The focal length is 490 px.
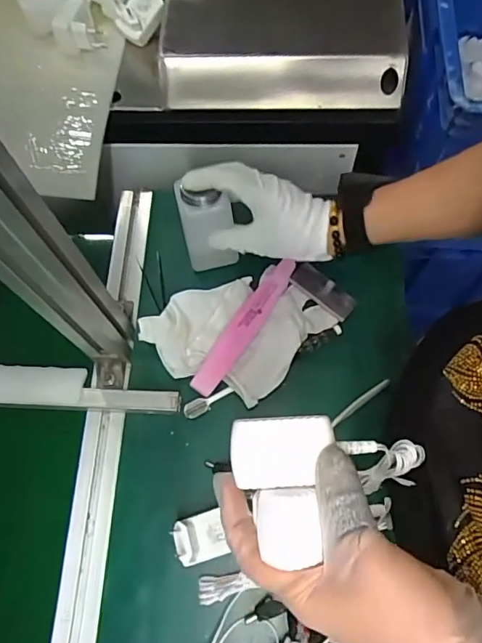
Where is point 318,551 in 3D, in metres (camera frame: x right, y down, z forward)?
(0.041, 0.122, 0.257)

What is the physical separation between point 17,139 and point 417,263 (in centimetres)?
47.9

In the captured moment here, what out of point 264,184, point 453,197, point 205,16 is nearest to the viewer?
point 453,197

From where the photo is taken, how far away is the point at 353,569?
0.751 feet

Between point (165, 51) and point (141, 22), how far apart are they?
0.071 m

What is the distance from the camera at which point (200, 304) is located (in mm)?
538

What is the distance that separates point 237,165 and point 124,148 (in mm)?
264

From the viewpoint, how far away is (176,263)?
0.560 metres

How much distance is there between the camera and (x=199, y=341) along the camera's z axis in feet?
1.682

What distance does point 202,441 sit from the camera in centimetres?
49.4

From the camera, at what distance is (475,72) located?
812 mm

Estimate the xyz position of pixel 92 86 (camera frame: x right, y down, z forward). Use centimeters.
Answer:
(-18.3, -28.9, 60.4)

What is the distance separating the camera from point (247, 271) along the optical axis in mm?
556

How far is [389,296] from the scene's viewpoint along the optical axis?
0.531 metres

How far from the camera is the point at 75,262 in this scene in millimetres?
365

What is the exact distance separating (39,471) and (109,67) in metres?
0.515

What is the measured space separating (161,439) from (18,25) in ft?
1.824

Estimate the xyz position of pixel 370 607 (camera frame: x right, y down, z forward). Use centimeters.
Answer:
(6.0, 13.2, 22.4)

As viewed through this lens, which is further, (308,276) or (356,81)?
(356,81)

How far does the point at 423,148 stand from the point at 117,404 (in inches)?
21.05

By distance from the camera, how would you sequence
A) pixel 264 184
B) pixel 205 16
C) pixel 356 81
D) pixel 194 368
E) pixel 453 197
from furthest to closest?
pixel 356 81, pixel 205 16, pixel 194 368, pixel 264 184, pixel 453 197

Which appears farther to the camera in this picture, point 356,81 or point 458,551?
point 356,81

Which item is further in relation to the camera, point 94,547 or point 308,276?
point 308,276
